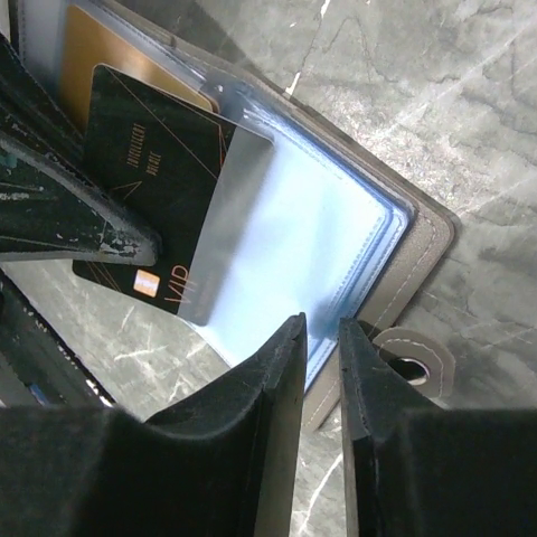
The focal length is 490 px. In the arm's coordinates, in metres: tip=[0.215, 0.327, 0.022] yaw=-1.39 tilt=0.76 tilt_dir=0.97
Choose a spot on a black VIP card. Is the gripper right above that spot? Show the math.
Black VIP card: pixel (158, 140)
Spot straight below the gripper: (333, 318)
Offset right in the image: about -0.051 m
Offset up in the image: about 0.054 m
Image right, in the arm's axes = (cos(yaw), sin(yaw)) = (cos(-1.39), sin(-1.39)) = (0.180, -0.984)
Image up, in the arm's axes = (-sin(yaw), cos(yaw)) = (0.984, 0.180)
Move = offset right * image right + offset up * image up = -0.051 * (0.180, -0.984) + 0.054 * (0.984, 0.180) = (0.044, 0.060) m
New position = tip + move = (0.215, 0.327) + (0.044, 0.060) = (0.259, 0.387) m
Length of the move = sqrt(0.044^2 + 0.060^2) = 0.074 m
Lined up (within 0.02 m)? 0.074 >= 0.02, so no
